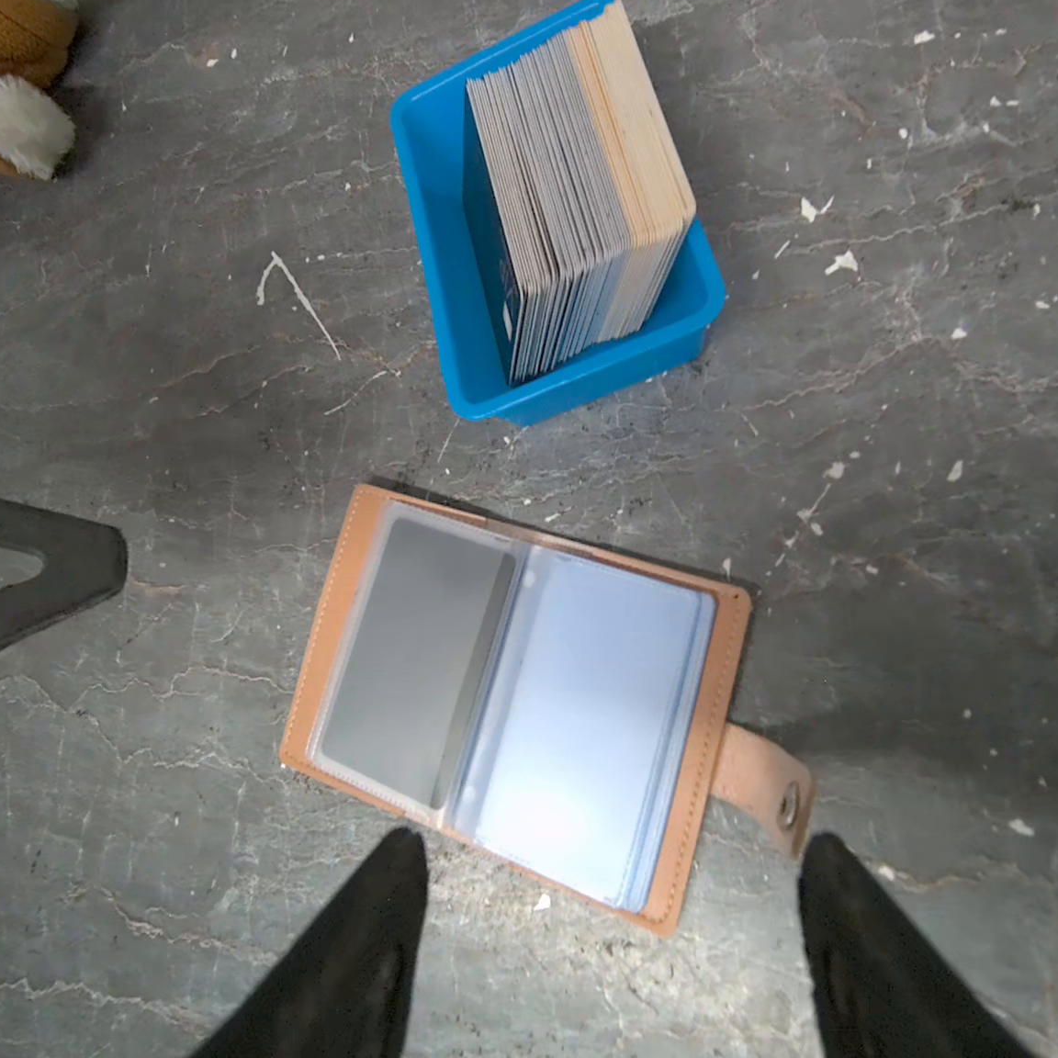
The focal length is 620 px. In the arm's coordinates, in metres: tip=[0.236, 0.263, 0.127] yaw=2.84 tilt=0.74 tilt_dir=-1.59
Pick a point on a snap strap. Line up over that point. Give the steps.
Snap strap: pixel (772, 794)
Spot straight below the gripper: (695, 759)
Gap right in the image ≈ 0.024 m
Gap up in the image ≈ -0.009 m
Image right, in the arm's axes = (cos(yaw), sin(yaw)) = (cos(2.84), sin(2.84)) = (-0.955, 0.297)
Image up, in the arm's axes = (-sin(yaw), cos(yaw)) = (-0.297, -0.955)
Move = gap right * image right + gap up * image up = 0.024 * (-0.955, 0.297) + (-0.009) * (-0.297, -0.955) = (-0.020, 0.016) m
Goal = tip + move = (0.236, 0.263) + (-0.020, 0.016) = (0.216, 0.279) m
Length of the move = sqrt((-0.020)^2 + 0.016^2) = 0.026 m
Lined up before moving (within 0.02 m)? 0.026 >= 0.02, so no
